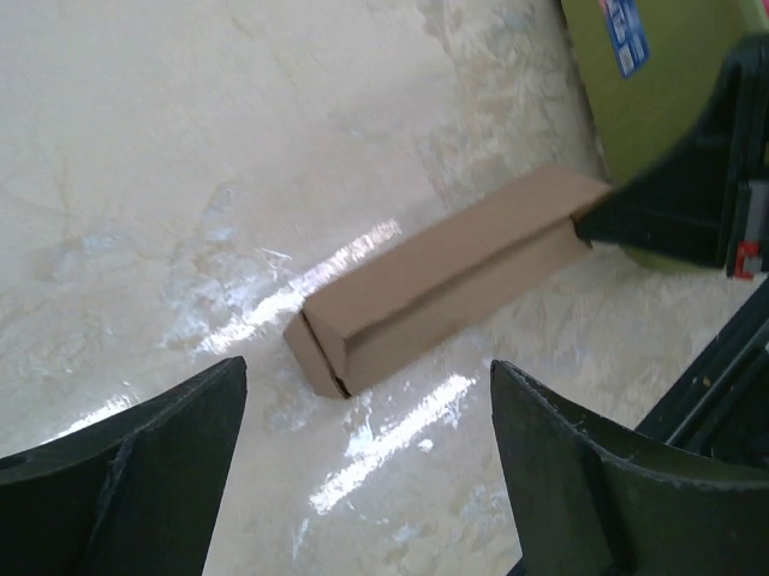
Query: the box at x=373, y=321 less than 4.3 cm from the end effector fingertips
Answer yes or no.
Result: No
